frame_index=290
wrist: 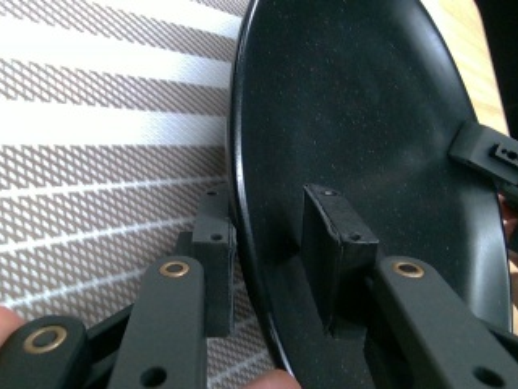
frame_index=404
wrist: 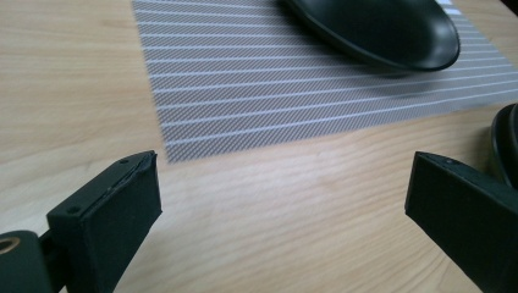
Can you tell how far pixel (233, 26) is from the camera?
8.7 in
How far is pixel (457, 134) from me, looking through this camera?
9.4 in
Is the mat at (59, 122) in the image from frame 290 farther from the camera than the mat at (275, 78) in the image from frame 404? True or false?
false
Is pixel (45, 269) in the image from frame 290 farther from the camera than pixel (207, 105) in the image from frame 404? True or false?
false
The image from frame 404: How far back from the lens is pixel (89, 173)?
5.2 in
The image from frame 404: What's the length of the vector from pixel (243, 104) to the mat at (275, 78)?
1.6 in
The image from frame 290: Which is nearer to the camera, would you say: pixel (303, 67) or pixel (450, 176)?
pixel (303, 67)
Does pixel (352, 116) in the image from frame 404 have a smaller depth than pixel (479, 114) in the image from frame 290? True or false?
true
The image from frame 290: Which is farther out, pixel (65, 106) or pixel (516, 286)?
pixel (516, 286)
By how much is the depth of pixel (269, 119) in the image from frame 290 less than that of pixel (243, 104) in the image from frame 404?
2.7 in
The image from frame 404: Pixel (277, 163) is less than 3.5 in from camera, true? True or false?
false
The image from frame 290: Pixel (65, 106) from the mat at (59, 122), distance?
0.2 in
